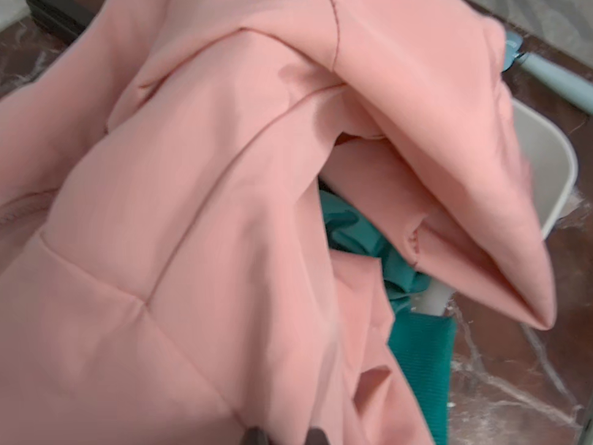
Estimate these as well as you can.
1. Along the viewing direction, how far away is the point at 158,293, in cm?
Approximately 11 cm.
2. Between the point at 513,431 and the point at 305,392, which is further from where the shot was taken?
The point at 513,431 is more distant.
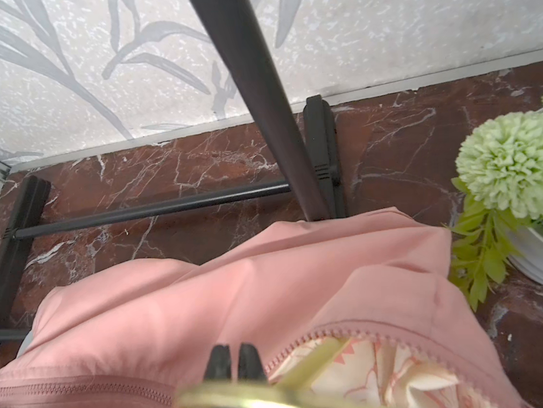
3. Along the viewing direction, how far away is the point at 60,39, in cm?
Approximately 42 cm.
4. Between the point at 535,171 and the point at 497,90, which is further from where the shot was taken?
The point at 497,90 is more distant.
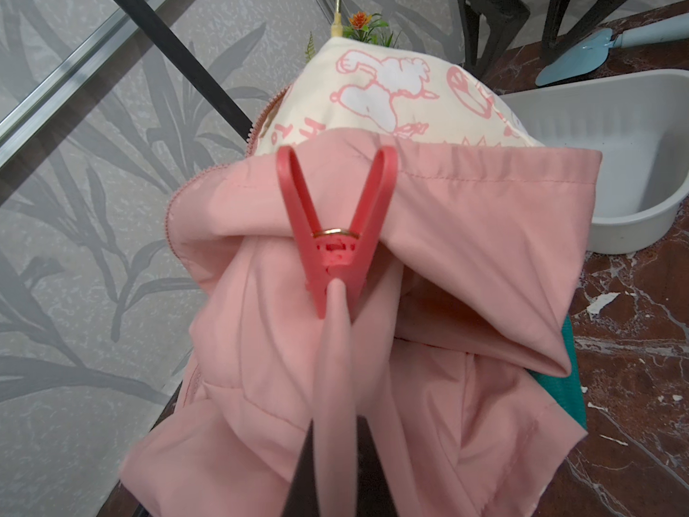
5. Along the viewing direction, how far away is the point at 614,121, in cm?
Approximately 34 cm.
6. Between the point at 453,124 and the point at 26,370, which is further from where the shot was taken?
The point at 26,370 is more distant.
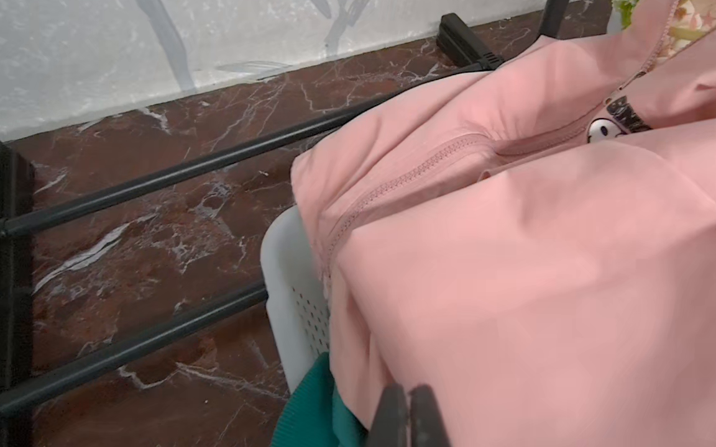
7. Along the viewing direction, how far away is the point at 409,446, in cm?
Approximately 8 cm.
8. Between the point at 307,291 and the point at 500,35, which is further from where the shot was taken?
The point at 500,35 is more distant.
